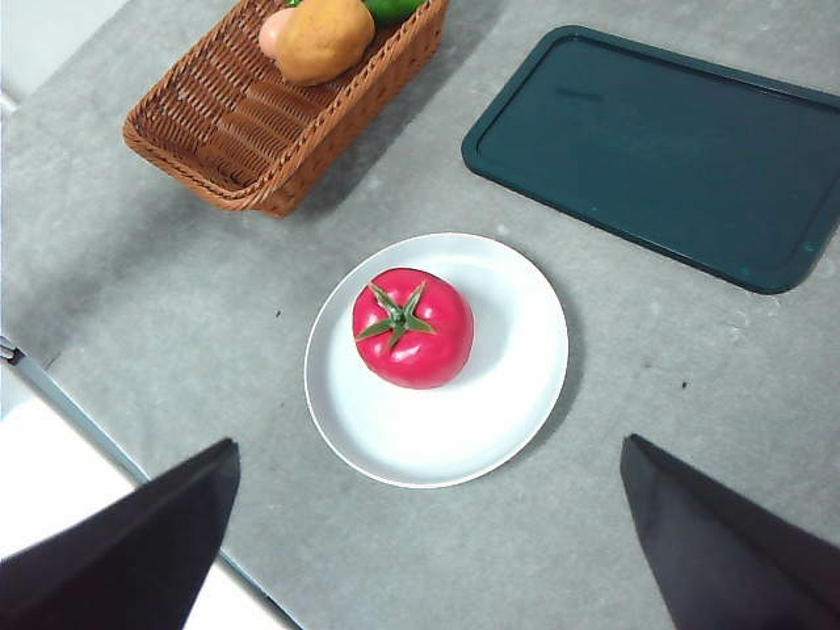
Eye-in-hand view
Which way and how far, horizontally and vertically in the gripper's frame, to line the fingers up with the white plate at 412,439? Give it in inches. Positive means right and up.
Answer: (-0.5, -5.9)
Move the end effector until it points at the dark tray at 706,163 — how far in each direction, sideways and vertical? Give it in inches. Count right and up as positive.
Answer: (+7.8, +0.7)
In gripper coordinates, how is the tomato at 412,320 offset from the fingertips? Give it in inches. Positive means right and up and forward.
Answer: (-0.4, -2.6, +9.3)
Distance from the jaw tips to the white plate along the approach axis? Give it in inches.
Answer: 9.2
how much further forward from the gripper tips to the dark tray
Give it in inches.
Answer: 13.0
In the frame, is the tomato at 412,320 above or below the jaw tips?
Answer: Above
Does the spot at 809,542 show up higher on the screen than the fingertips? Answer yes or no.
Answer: No
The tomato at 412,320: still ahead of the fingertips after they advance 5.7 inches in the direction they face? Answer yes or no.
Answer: Yes
